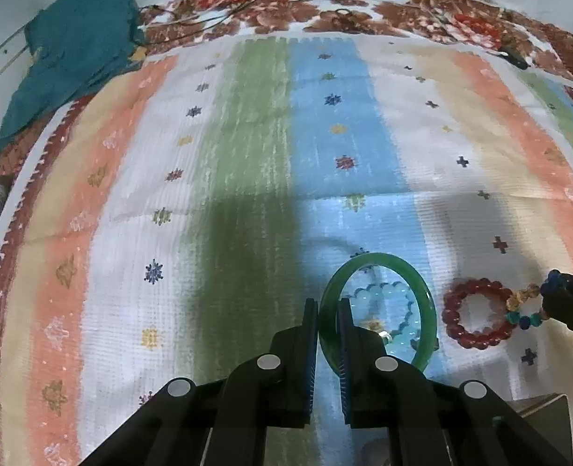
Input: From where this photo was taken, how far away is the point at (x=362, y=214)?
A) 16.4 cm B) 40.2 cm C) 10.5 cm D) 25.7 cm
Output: D)
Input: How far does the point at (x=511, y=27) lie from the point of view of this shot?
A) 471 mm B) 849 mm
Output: A)
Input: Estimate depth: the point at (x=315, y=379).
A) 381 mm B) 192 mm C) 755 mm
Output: B)
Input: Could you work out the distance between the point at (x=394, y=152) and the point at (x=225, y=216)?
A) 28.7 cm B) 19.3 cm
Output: B)
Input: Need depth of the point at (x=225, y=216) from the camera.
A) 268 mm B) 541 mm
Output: A)
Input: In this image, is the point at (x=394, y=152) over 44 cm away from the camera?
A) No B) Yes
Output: A)
